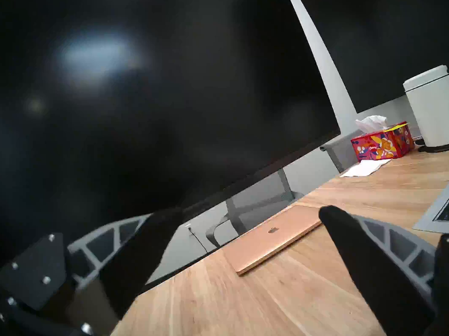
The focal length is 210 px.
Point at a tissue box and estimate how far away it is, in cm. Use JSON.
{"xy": [388, 143], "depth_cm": 79.2}
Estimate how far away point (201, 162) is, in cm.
24.2
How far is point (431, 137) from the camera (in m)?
0.63
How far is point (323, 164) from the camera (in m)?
2.60
